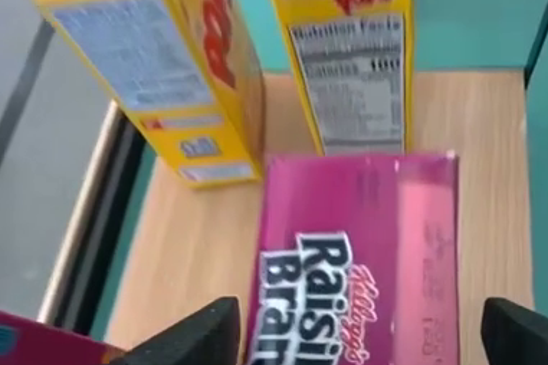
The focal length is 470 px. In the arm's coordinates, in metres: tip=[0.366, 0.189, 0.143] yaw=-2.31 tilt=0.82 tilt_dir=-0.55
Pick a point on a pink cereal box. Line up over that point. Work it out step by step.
Pink cereal box: pixel (353, 318)
Going straight down, the gripper lands at: (363, 316)
Error right in the image ≈ 0.001 m
Error up in the image ≈ -0.007 m
Image right, in the arm's axes = (cos(yaw), sin(yaw)) = (cos(-2.31), sin(-2.31)) = (-0.674, -0.739)
Image up, in the arm's axes = (-sin(yaw), cos(yaw)) = (0.739, -0.674)
Move = error right × image right + error up × image up = 0.001 × (-0.674, -0.739) + (-0.007) × (0.739, -0.674) = (-0.006, 0.004) m
Target = tip + move = (0.366, 0.189) + (-0.006, 0.004) = (0.360, 0.193) m
Distance to move = √((-0.006)² + 0.004²) = 0.007 m
Lined up before the move (within 0.02 m)? 0.007 < 0.02, so yes
